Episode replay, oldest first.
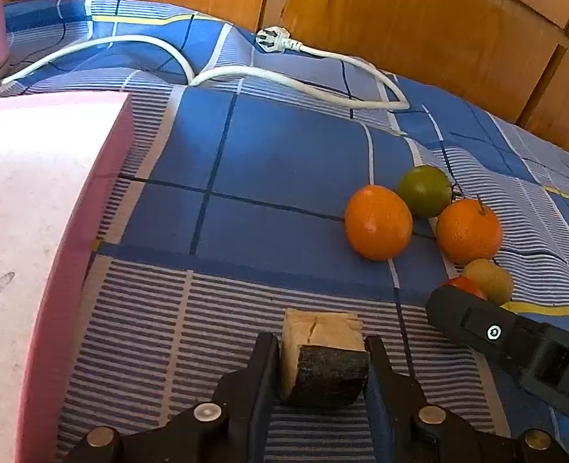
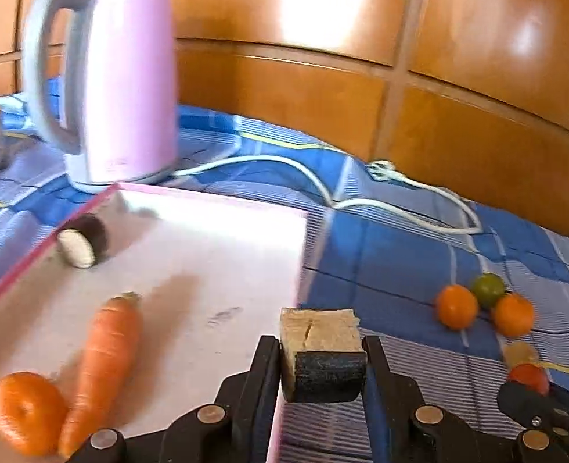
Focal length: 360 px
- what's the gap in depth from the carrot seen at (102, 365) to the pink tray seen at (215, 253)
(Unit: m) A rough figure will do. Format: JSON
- {"result_m": 0.13}
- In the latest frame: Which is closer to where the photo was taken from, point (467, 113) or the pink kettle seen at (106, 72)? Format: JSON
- {"result": "pink kettle seen at (106, 72)"}
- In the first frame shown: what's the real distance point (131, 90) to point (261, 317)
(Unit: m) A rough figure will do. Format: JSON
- {"result_m": 0.18}
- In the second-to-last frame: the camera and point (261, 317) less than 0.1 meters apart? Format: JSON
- {"result": false}
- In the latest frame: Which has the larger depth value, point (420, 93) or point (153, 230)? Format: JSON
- {"result": "point (420, 93)"}
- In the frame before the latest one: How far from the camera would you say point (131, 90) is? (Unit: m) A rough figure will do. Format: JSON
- {"result_m": 0.21}
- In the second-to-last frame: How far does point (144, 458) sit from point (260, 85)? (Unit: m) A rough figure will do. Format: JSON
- {"result_m": 0.25}
